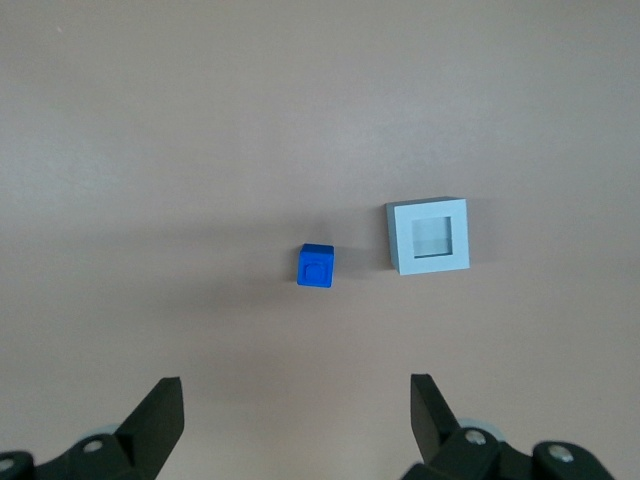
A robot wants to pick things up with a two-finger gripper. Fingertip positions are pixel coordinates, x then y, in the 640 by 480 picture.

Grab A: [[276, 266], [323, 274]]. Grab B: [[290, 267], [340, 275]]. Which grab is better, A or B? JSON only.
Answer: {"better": "B", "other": "finger_hits_object"}

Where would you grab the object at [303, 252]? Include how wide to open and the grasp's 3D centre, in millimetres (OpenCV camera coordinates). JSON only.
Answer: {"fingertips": [[292, 263], [340, 267]], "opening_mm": 67, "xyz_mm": [-11, 34, 535]}

